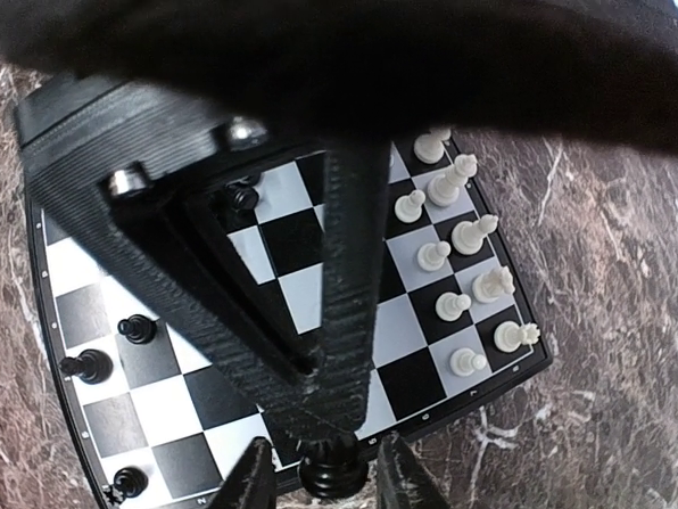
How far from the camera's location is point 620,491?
0.703ft

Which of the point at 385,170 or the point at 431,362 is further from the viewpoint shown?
the point at 431,362

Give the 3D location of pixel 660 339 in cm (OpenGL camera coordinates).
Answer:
(27.8, -7.3, -25.3)

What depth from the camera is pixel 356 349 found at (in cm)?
6.9

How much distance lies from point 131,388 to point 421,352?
0.16 m

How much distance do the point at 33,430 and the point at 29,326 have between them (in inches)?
2.61

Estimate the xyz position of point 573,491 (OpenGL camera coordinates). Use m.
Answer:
(0.171, -0.169, -0.210)

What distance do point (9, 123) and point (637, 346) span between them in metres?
0.53

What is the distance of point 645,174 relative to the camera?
29.7cm

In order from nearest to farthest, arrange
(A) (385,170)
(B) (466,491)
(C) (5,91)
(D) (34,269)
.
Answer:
(A) (385,170), (D) (34,269), (B) (466,491), (C) (5,91)

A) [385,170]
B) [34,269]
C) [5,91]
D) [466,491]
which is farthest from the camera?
[5,91]

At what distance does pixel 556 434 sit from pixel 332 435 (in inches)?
8.81

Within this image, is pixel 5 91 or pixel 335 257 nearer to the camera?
pixel 335 257

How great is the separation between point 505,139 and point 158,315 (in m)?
0.28

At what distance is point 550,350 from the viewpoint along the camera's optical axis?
0.22 metres

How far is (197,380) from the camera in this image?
183 mm

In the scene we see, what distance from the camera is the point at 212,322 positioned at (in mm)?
66

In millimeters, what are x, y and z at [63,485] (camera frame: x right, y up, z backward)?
(-166, -140, -166)

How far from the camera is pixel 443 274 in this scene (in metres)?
0.22

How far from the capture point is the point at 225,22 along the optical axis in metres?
0.04

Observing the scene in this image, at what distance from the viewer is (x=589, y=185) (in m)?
0.28

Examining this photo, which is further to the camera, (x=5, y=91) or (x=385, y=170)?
(x=5, y=91)

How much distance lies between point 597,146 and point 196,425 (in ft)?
1.24
